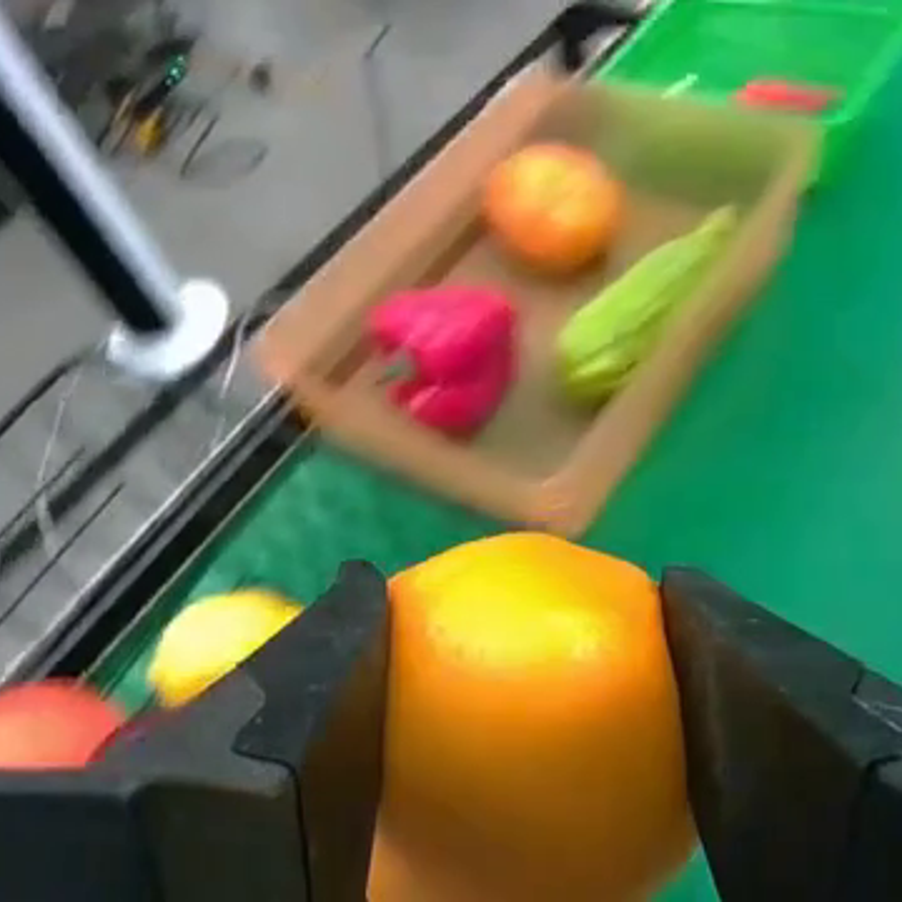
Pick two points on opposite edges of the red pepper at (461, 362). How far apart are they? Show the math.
Real size ≈ 6.4 cm
Edges: (389, 362), (514, 362)
Size in the image = 514 − 389 = 125 px
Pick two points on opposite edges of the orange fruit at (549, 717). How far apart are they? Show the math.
Real size ≈ 3.3 cm
Edges: (389, 717), (677, 717)
Size in the image = 677 − 389 = 288 px
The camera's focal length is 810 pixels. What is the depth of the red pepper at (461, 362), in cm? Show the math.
Depth = focal length × real size / size in the image = 810 × 6.4 / 125 = 41.5 cm
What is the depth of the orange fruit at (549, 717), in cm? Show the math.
Depth = focal length × real size / size in the image = 810 × 3.3 / 288 = 9.3 cm
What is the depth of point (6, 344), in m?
2.071
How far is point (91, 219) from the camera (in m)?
1.595
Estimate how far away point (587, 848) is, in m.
0.089
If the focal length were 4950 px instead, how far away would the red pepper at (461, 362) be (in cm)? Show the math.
Depth = focal length × real size / size in the image = 4950 × 6.4 / 125 = 253.4 cm
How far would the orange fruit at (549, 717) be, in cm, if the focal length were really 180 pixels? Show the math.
Depth = focal length × real size / size in the image = 180 × 3.3 / 288 = 2.1 cm
